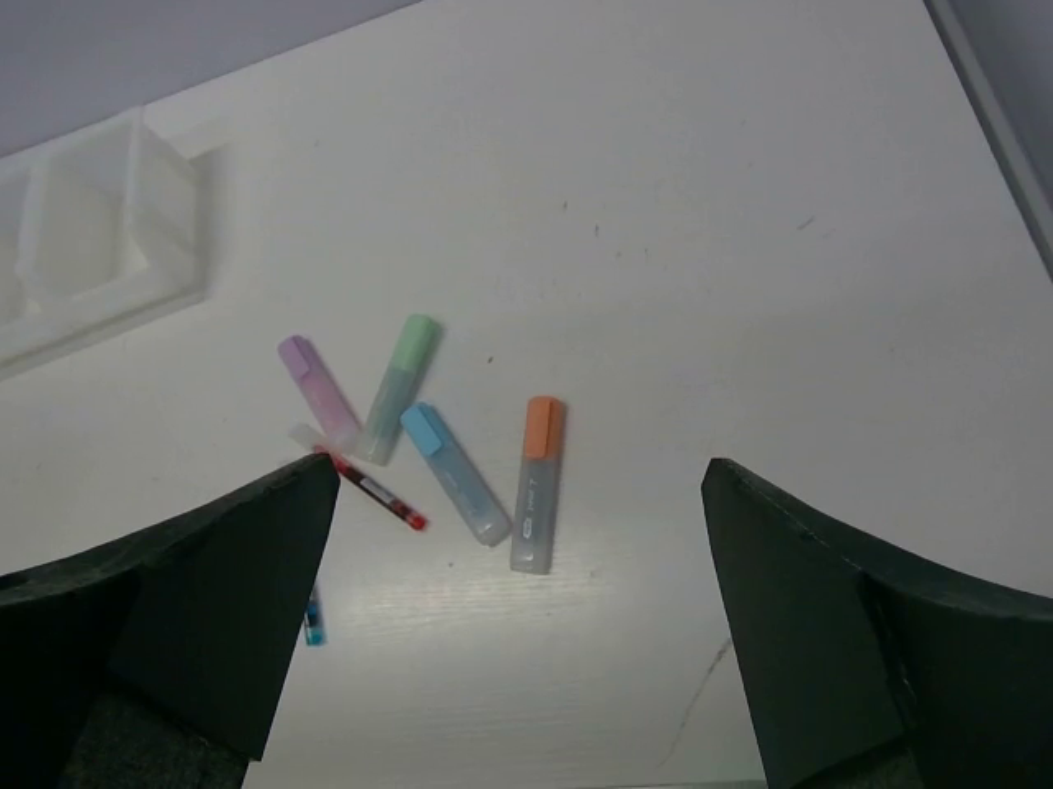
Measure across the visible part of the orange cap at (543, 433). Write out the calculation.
True size ≈ 4.1 cm
Edges: (541, 457), (547, 397)
Apparent size = √((547 - 541)² + (457 - 397)²) = 60 px
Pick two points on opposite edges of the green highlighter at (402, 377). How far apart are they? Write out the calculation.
True size ≈ 11.6 cm
Edges: (368, 460), (427, 317)
Apparent size = √((427 - 368)² + (460 - 317)²) = 155 px
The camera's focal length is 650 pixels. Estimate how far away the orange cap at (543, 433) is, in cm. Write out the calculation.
Distance from the camera = focal length · true size / apparent size = 650 · 4.1 / 60 = 44.4 cm
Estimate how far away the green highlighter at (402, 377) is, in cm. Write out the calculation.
Distance from the camera = focal length · true size / apparent size = 650 · 11.6 / 155 = 48.6 cm
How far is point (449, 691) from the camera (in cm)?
40.6
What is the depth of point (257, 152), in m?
0.636
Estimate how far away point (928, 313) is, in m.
0.397
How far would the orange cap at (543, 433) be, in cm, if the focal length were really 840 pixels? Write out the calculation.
Distance from the camera = focal length · true size / apparent size = 840 · 4.1 / 60 = 57.4 cm
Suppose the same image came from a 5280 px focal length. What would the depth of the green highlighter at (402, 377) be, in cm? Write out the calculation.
Distance from the camera = focal length · true size / apparent size = 5280 · 11.6 / 155 = 395.1 cm
